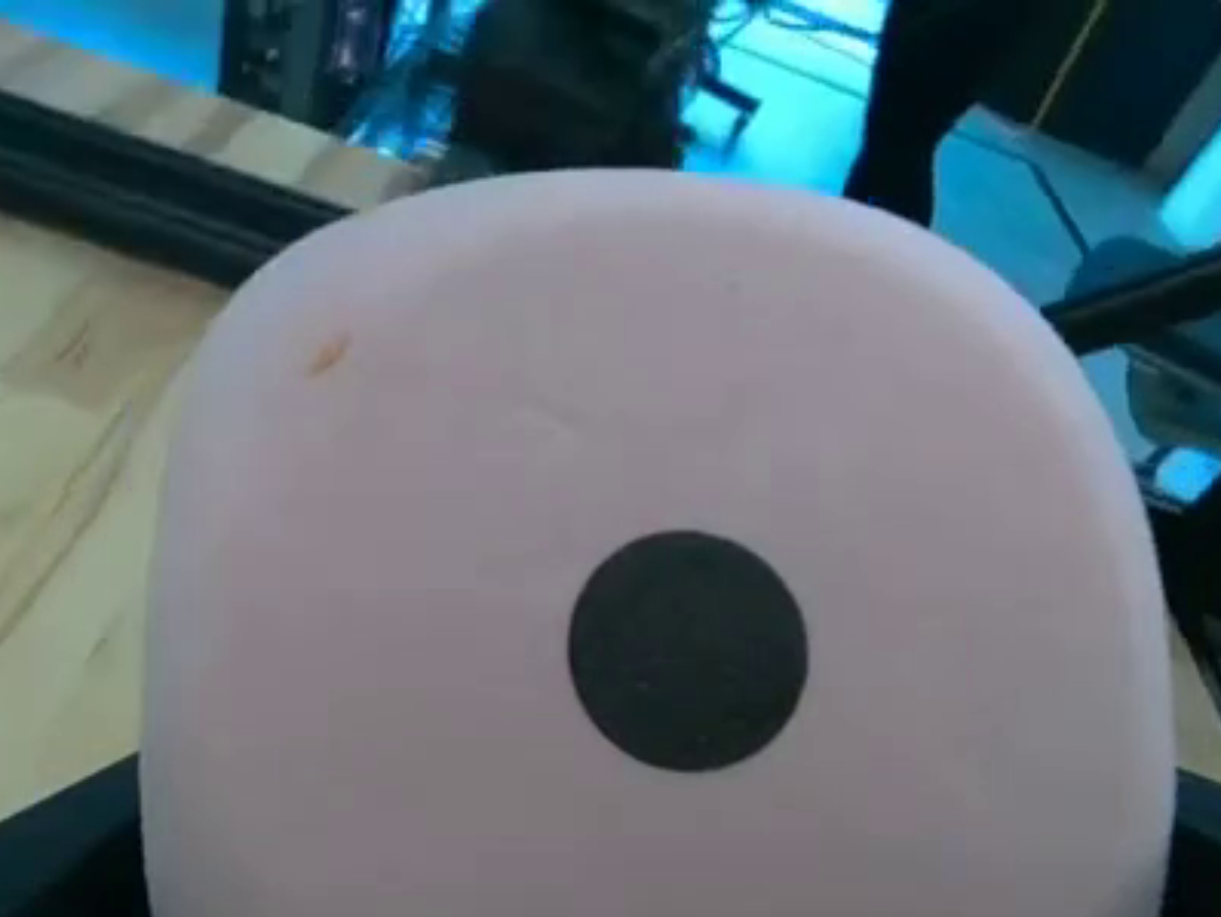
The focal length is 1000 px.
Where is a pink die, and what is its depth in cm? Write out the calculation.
Pixel: (658, 740)
Endpoints: (151, 637), (1161, 637)
Apparent span = 1161 − 151 = 1010 px
Actual span ≈ 6.9 cm
Distance = focal length × actual span / apparent span = 1000 × 6.9 / 1010 = 6.8 cm
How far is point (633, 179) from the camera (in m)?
0.07
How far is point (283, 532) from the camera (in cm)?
6.6
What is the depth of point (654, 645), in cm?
6.5
